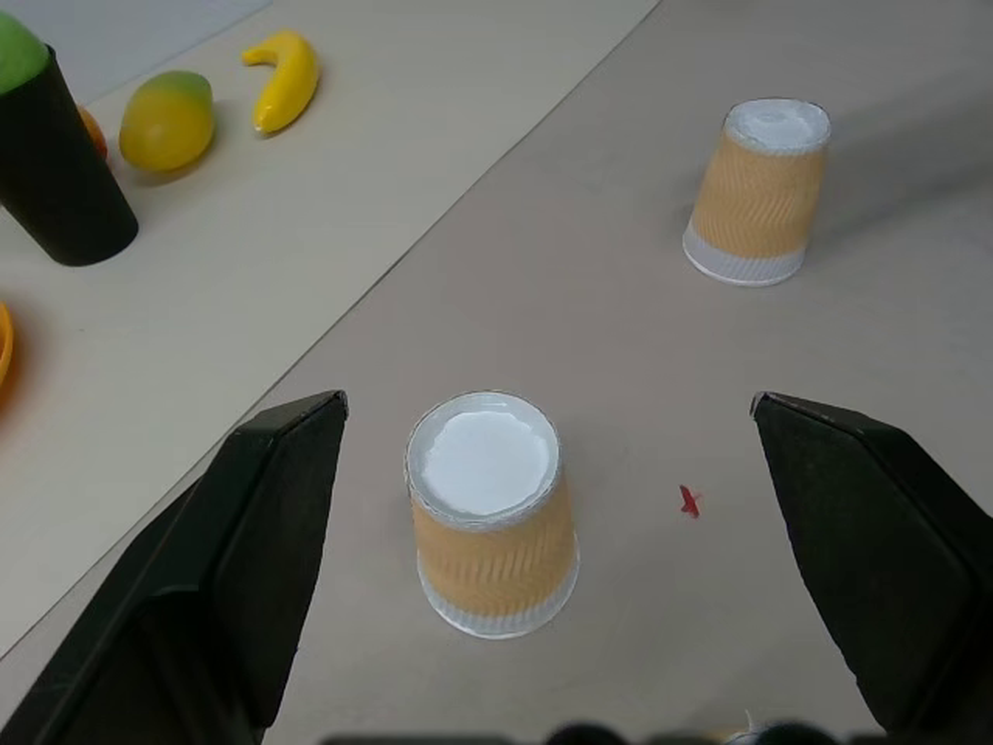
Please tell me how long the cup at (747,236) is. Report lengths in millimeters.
Around 99 millimeters long.
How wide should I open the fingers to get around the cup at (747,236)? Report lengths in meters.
I'd put it at 0.059 meters.
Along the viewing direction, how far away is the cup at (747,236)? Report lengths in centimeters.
Maybe 33.7 centimeters.
